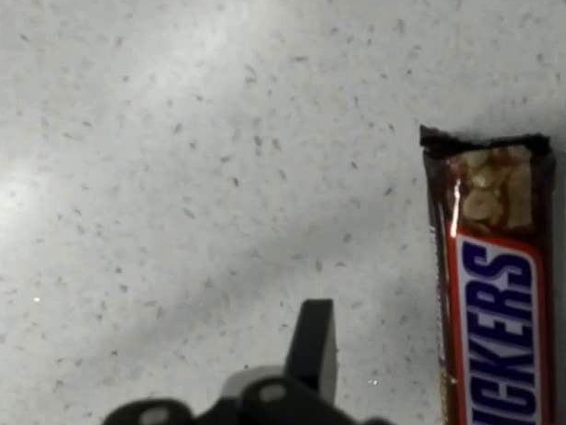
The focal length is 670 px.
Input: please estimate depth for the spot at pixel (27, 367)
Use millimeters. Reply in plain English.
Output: Looking through the camera, the spot at pixel (27, 367) is about 232 millimeters away.
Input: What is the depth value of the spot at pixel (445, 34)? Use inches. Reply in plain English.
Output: The spot at pixel (445, 34) has a depth from the camera of 7.0 inches.
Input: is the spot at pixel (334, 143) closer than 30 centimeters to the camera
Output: yes
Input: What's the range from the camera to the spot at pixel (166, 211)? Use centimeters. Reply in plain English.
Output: The spot at pixel (166, 211) is at a depth of 20.9 centimeters.
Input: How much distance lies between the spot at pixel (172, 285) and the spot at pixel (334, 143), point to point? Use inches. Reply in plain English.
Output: From the spot at pixel (172, 285) to the spot at pixel (334, 143) it is 2.7 inches.
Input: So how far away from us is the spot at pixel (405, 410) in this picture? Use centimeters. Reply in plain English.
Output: The depth of the spot at pixel (405, 410) is 20.1 centimeters.
